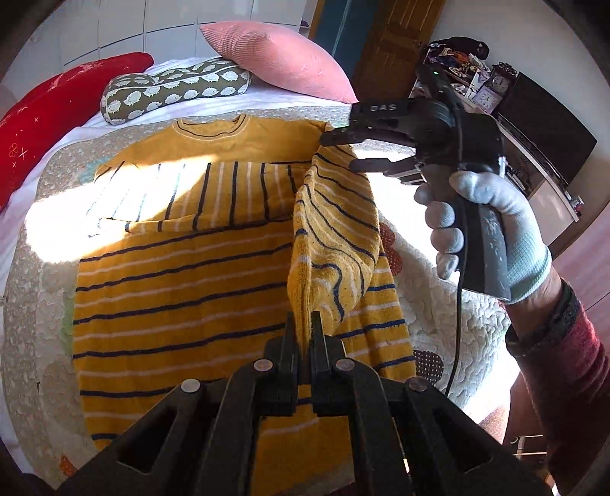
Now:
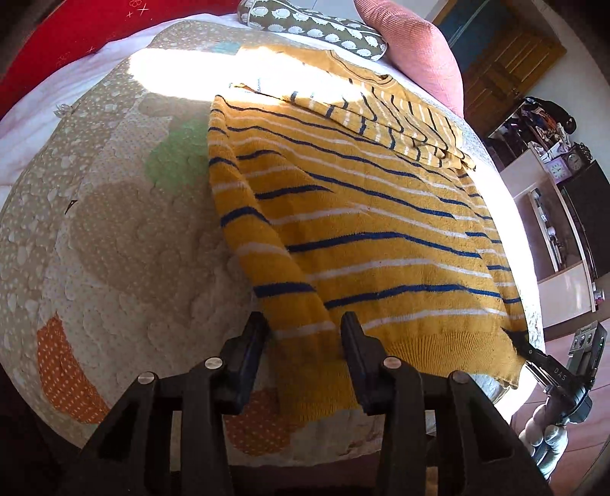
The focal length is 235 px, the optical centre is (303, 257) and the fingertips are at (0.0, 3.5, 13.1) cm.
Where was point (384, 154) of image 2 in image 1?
[220, 240]
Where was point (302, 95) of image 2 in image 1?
[133, 223]
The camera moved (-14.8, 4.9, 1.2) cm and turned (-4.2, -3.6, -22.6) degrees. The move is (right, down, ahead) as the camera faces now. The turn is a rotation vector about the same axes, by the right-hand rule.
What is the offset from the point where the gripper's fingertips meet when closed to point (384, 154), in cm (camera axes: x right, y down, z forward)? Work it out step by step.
Same point in image 1: (220, 240)
Lens distortion: too large to triangulate
Estimated depth ≈ 23.7 cm
Right of the camera ≈ 9.2 cm
Down from the camera ≈ -11.6 cm
From the fingertips = (right, down, depth) - fingertips = (9.2, -11.6, 23.7) - (0.0, 3.5, 13.1) = (9.2, -15.1, 10.6) cm
If I closed now, would that point be between the fingertips? no
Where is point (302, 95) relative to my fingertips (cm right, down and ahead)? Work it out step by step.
Same point in image 1: (133, 223)
Lens distortion: too large to triangulate
Estimated depth ≈ 22.0 cm
Right of the camera ≈ -0.1 cm
Down from the camera ≈ -18.2 cm
From the fingertips = (right, down, depth) - fingertips = (-0.1, -18.2, 22.0) - (0.0, 3.5, 13.1) = (-0.1, -21.7, 8.9) cm
If I closed now, would that point be between the fingertips? no
